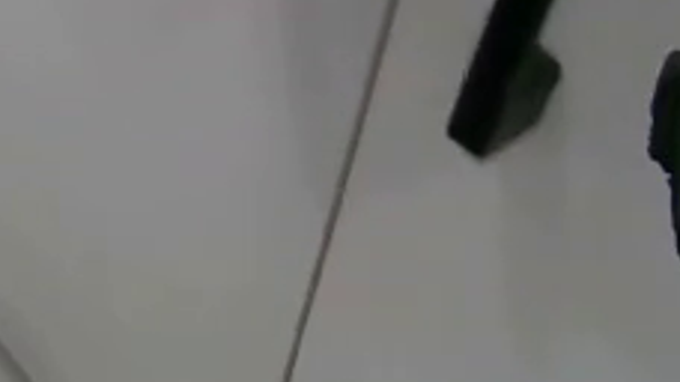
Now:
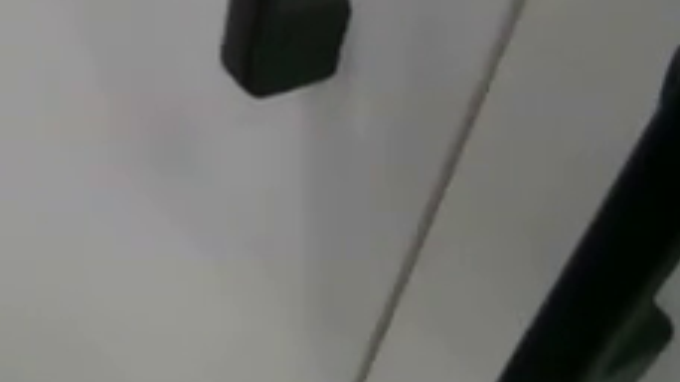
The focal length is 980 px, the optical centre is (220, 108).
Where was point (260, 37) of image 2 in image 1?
out of view
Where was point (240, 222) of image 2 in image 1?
[231, 72]
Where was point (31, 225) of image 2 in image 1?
[34, 122]
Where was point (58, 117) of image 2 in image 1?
[55, 19]
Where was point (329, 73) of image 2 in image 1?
out of view
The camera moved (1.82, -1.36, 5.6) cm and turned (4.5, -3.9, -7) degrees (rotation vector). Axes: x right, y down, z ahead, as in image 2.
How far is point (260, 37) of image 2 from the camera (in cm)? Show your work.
Same point in image 1: out of view, so can't triangulate
Estimated depth ≈ 17.1 cm
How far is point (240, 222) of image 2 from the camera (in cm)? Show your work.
Same point in image 1: (231, 72)
Lens distortion: small
Without the rotation = (231, 72) rotated by (-4.5, 3.9, 7) degrees = (297, 155)
Shift in y = 155 - 222 = -67 px
Pixels from centre = 155 - 108 = 47 px
Depth = (focal length * move down - pixels from centre * move ahead) / shift = (980 * (-1.36) - 47 * 5.6) / (-67) = (-1332.8 - 263.2) / (-67) = -1596 / (-67) = 23.8 cm
